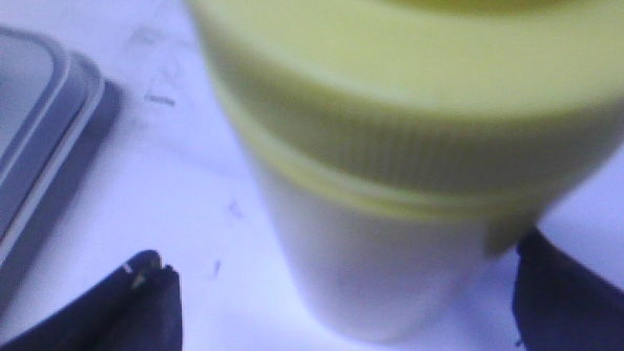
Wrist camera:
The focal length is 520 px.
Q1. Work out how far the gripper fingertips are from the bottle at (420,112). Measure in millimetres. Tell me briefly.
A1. The Euclidean distance from the gripper fingertips to the bottle at (420,112) is 63 mm.

